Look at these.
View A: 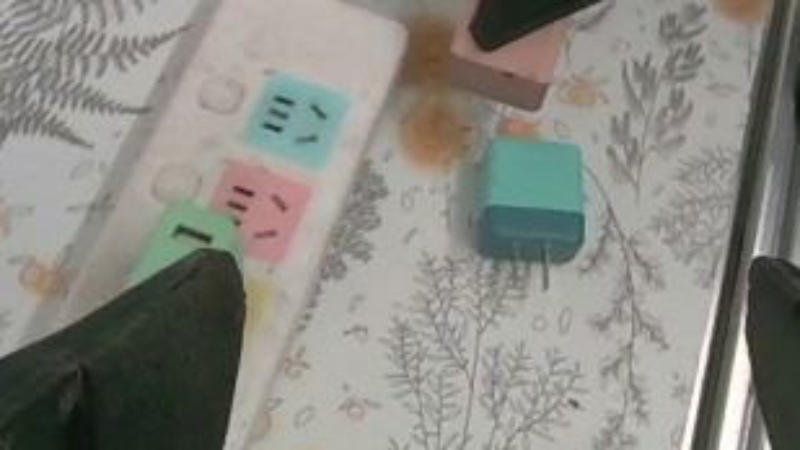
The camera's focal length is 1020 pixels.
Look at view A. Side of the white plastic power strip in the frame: left.
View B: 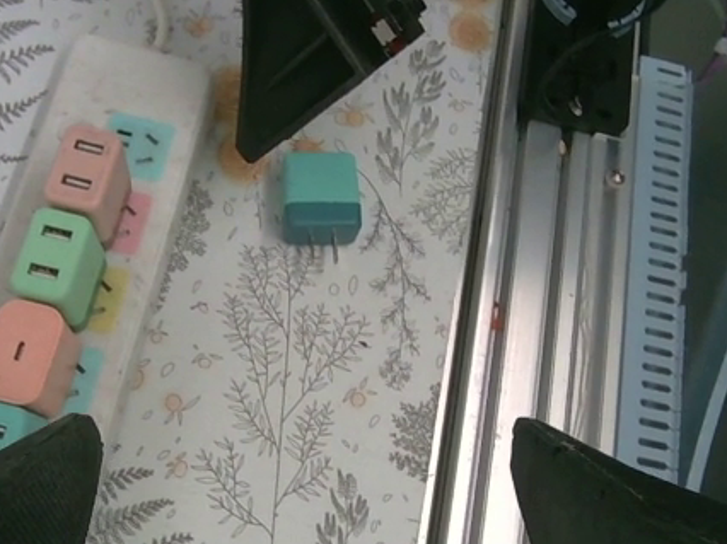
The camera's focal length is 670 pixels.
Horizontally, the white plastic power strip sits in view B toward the left.
